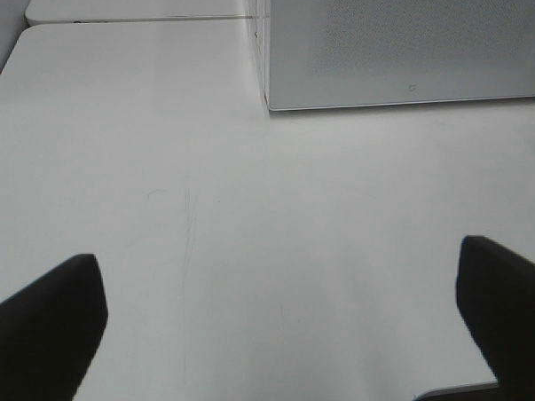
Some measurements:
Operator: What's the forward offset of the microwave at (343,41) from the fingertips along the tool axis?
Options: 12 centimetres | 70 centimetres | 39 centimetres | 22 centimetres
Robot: 39 centimetres
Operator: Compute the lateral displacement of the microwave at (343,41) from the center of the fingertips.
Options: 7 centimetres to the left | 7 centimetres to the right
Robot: 7 centimetres to the right
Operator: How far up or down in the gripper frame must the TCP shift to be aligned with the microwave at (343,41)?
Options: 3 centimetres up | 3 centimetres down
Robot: 3 centimetres up
